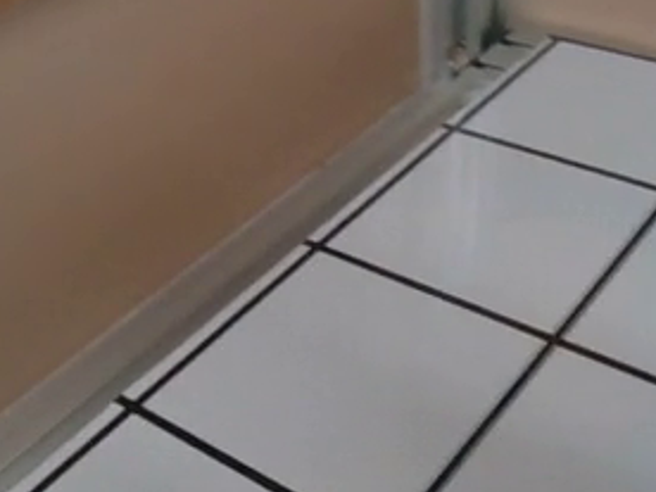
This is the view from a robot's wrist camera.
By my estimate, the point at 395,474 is 27 centimetres from the camera.
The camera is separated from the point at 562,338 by 31 centimetres.
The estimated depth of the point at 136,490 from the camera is 28 centimetres.
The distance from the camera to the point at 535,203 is 38 centimetres.
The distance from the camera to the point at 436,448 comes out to 28 centimetres.
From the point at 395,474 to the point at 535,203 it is 15 centimetres.
